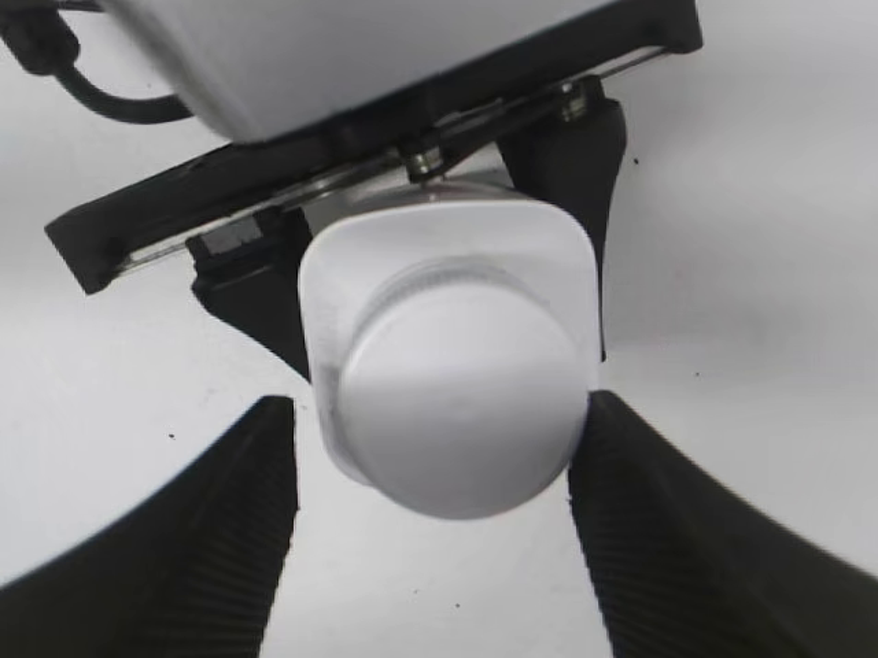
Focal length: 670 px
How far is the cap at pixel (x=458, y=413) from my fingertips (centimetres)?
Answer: 2.2 centimetres
